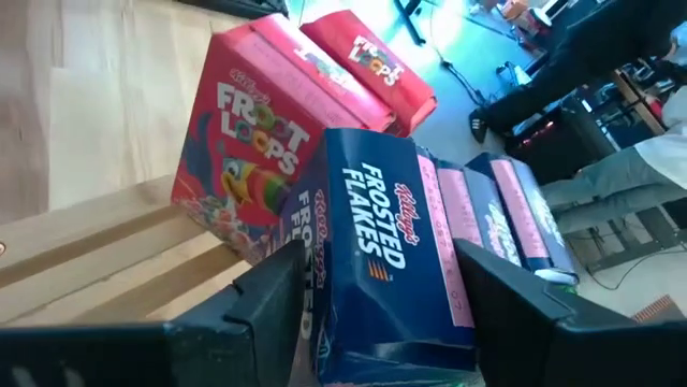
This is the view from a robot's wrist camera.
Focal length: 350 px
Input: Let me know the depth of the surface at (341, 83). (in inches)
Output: around 5.6 in
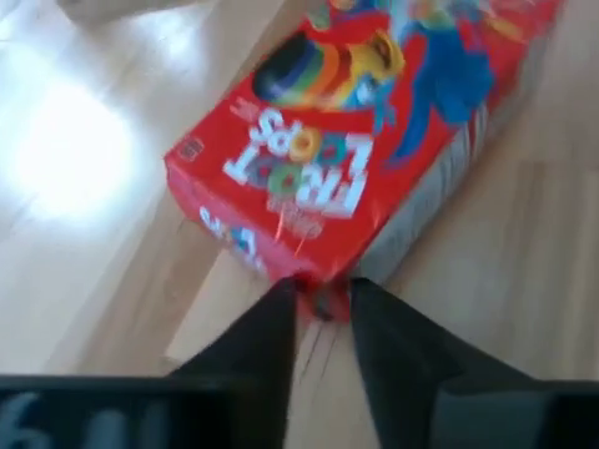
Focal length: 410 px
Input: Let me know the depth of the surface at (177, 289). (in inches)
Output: around 5.9 in
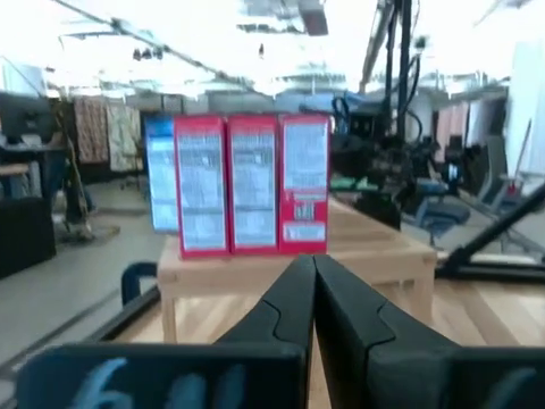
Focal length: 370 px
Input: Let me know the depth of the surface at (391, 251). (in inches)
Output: around 13.3 in
